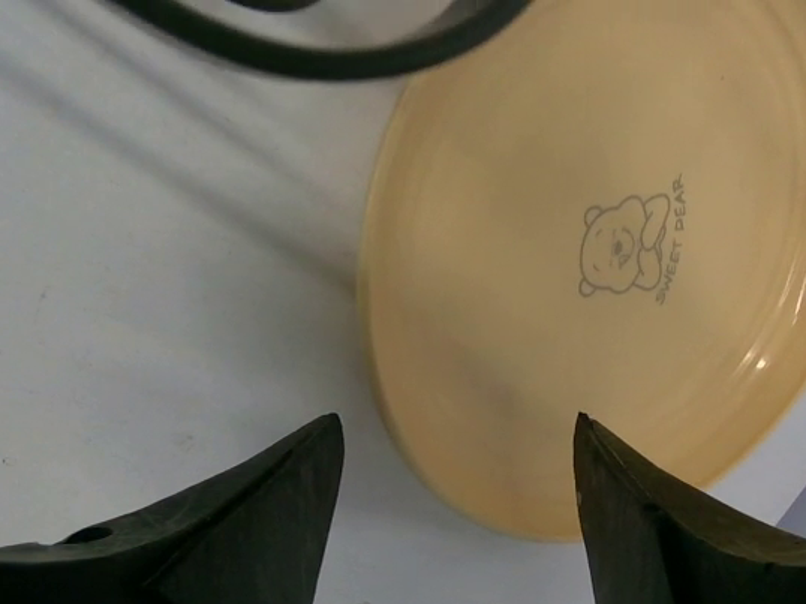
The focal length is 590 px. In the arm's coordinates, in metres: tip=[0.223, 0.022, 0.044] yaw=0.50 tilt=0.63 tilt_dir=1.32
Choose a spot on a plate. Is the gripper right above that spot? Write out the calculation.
Plate: pixel (625, 203)
Where the gripper would land: (417, 384)
Error right in the picture ~ 0.077 m
Error up in the picture ~ 0.045 m
Picture right, in the arm's axes = (cos(yaw), sin(yaw)) = (cos(0.50), sin(0.50)) = (0.878, 0.479)
Picture up, in the arm's axes = (-sin(yaw), cos(yaw)) = (-0.479, 0.878)
Move = error right * picture right + error up * picture up = 0.077 * (0.878, 0.479) + 0.045 * (-0.479, 0.878) = (0.046, 0.076) m
New position = tip + move = (0.223, 0.022) + (0.046, 0.076) = (0.269, 0.098) m
Length of the move = sqrt(0.046**2 + 0.076**2) = 0.089 m
Lined up (within 0.02 m)? 0.089 >= 0.02, so no
